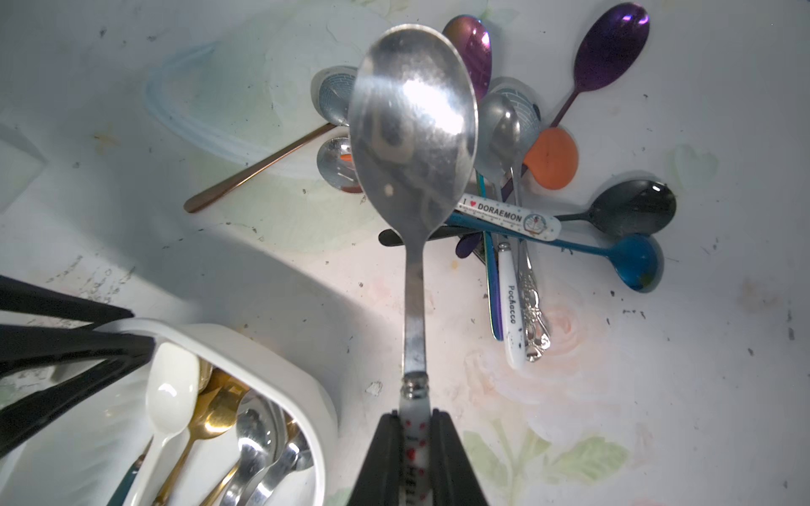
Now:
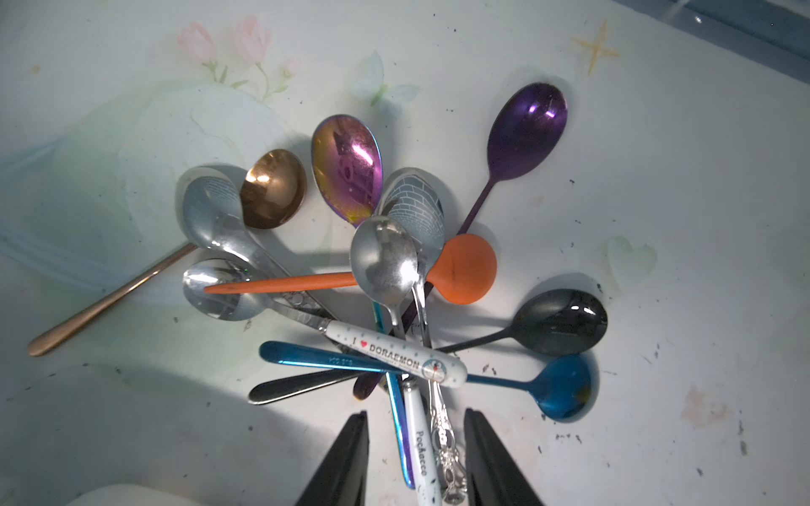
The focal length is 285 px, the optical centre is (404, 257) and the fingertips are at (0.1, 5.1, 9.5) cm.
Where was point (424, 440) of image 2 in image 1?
[515, 294]
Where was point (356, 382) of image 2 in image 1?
[459, 242]
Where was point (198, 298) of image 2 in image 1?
[329, 169]
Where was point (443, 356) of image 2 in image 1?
[542, 212]
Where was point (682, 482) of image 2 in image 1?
[734, 359]
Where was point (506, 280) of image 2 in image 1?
[584, 175]
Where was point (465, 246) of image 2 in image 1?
[557, 135]
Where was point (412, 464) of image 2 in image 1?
[502, 315]
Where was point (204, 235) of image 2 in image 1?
[337, 119]
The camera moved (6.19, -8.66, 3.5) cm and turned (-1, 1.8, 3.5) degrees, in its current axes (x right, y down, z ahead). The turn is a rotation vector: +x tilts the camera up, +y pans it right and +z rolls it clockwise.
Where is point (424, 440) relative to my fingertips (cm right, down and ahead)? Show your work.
Same point in image 1: (515, 294)
Lens distortion: small
Without the rotation = (515, 294) rotated by (1, -1.8, -3.5) degrees = (506, 282)
Disparity in y = 282 - 440 = -158 px
Pixels from centre = 282 - 257 = 25 px
Depth = (focal length * move down - pixels from centre * move ahead) / disparity = (285 * (-8.66) - 25 * 3.5) / (-158) = (-2468.1 - 87.5) / (-158) = -2555.6 / (-158) = 16.2 cm
Right of the camera ~ 1.1 cm
Down from the camera ~ 9.8 cm
Offset = (right, down, depth) - fingertips = (1.1, 9.8, 16.2) - (0.1, 5.1, 9.5) = (1.0, 4.7, 6.7) cm
Between the fingers? no
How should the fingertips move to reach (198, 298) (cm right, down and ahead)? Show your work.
Same point in image 1: (329, 169)
Lens distortion: small, but non-square pixels can throw off triangulation
Depth ~ 17.1 cm
Right of the camera ~ -12.4 cm
Down from the camera ~ 2.3 cm
Offset = (right, down, depth) - fingertips = (-12.4, 2.3, 17.1) - (0.1, 5.1, 9.5) = (-12.5, -2.8, 7.6) cm
Between the fingers? no
